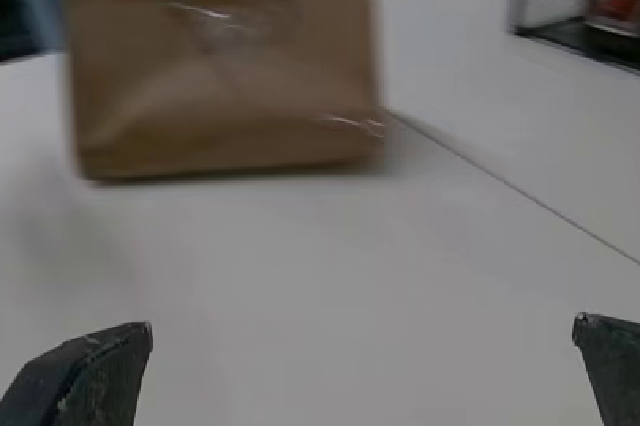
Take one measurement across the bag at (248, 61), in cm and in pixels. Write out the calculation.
Actual size ≈ 18.6 cm
Endpoints: (71, 77), (372, 51)
Size in pixels = √((372 − 71)² + (77 − 51)²) = 302 px
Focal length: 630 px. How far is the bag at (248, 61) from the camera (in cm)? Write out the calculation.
Depth = focal length × actual size ÷ size in pixels = 630 × 18.6 ÷ 302 = 38.8 cm
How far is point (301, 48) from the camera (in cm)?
37.8
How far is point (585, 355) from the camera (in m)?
0.10
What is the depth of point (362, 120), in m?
0.38
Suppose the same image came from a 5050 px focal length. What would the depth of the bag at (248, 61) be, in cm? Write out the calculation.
Depth = focal length × actual size ÷ size in pixels = 5050 × 18.6 ÷ 302 = 311.0 cm
